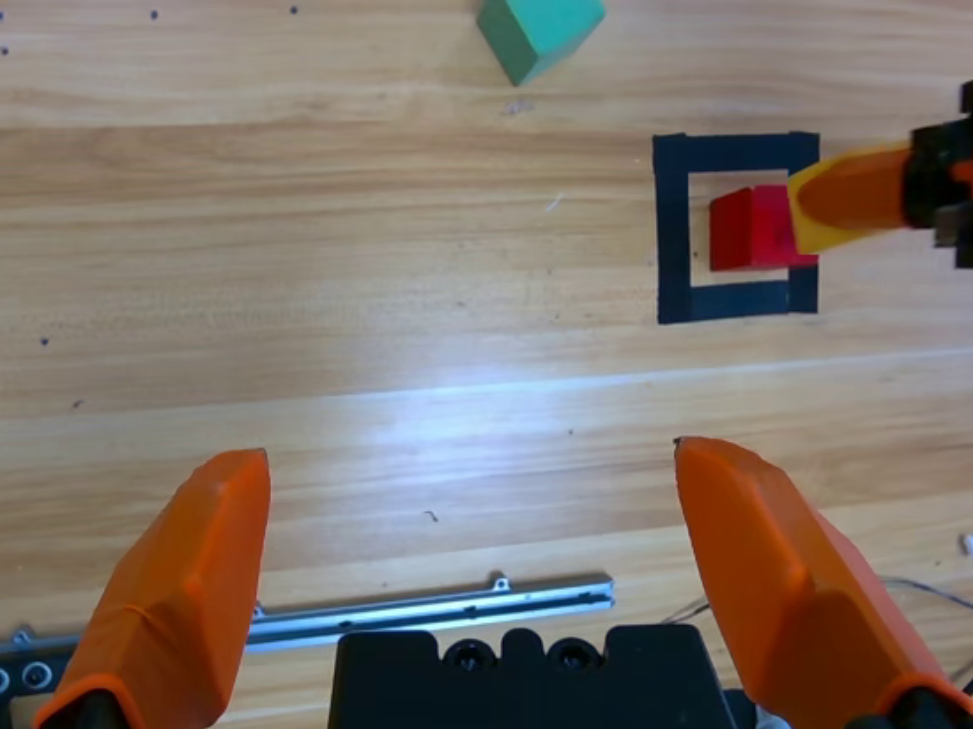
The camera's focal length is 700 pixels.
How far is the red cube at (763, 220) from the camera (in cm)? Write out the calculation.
True size ≈ 4.1 cm
Edges: (763, 186), (763, 269)
Size in pixels = 269 − 186 = 83 px
Depth = focal length × true size / size in pixels = 700 × 4.1 / 83 = 34.6 cm
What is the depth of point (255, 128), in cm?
34.8
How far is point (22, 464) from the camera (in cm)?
34.8
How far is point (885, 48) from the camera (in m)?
0.396
